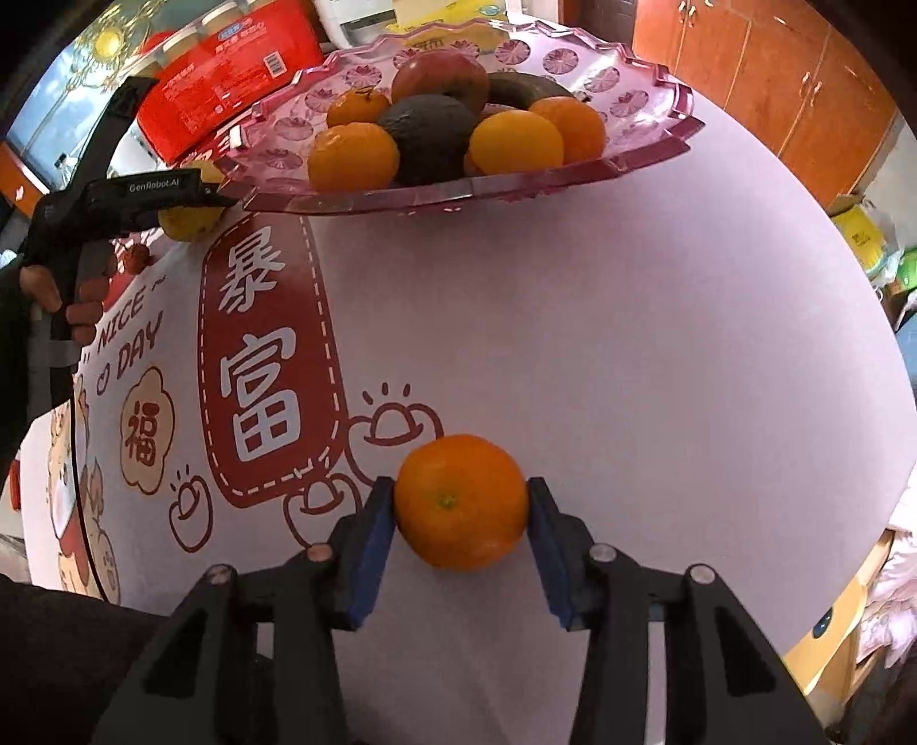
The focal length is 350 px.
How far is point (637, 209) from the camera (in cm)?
16.4
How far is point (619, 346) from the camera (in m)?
0.143
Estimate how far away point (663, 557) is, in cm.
11.5
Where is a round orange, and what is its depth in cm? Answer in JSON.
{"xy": [514, 141], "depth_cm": 9.8}
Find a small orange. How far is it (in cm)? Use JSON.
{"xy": [459, 490], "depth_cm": 10.0}
